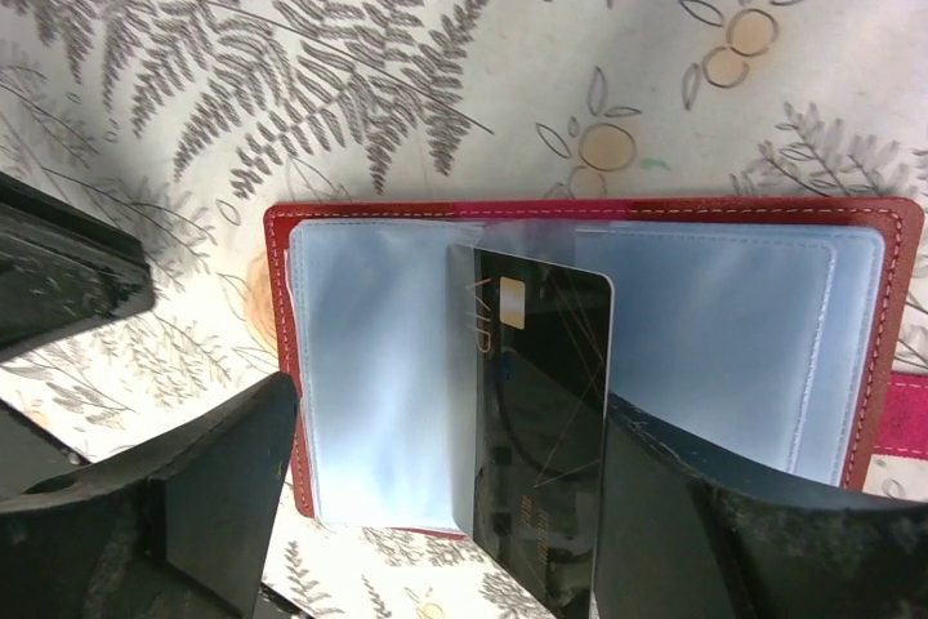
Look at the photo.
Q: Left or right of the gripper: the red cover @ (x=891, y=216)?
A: It's right for the red cover @ (x=891, y=216).
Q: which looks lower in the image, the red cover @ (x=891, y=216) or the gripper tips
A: The gripper tips are lower in the image.
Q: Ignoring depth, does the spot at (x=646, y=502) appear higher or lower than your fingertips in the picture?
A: The spot at (x=646, y=502) is lower in the picture.
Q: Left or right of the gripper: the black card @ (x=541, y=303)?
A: It's right for the black card @ (x=541, y=303).
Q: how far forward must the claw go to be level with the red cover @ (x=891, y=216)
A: Estimated 12 mm.
